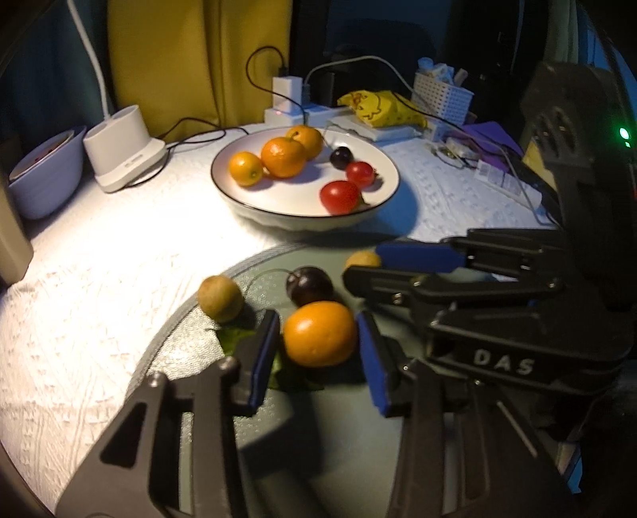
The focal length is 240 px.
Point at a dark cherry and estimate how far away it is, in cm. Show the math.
Location: (309, 284)
Opposite edges: (285, 289), (331, 281)
Apparent span = sqrt((331 - 285)^2 + (289 - 281)^2) = 47 px
True span ≈ 2.5 cm
Depth = focal length * true span / apparent span = 240 * 2.5 / 47 = 12.8 cm
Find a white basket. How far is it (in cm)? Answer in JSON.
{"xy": [442, 96], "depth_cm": 33.9}
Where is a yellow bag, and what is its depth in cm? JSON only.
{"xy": [378, 106], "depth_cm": 30.6}
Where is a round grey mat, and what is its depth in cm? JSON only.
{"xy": [179, 343], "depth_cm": 12.0}
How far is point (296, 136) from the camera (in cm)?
23.3
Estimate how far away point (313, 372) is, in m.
0.119
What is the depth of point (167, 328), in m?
0.124
